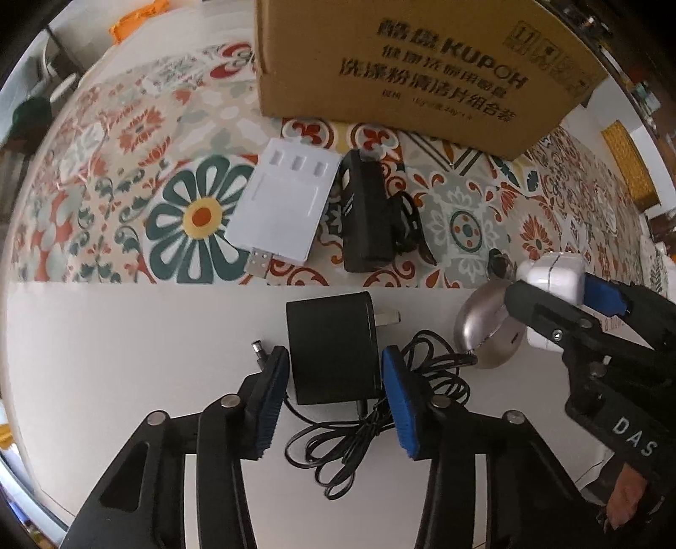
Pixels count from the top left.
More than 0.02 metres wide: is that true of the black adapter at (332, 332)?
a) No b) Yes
b
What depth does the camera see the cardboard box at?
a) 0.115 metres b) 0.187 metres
a
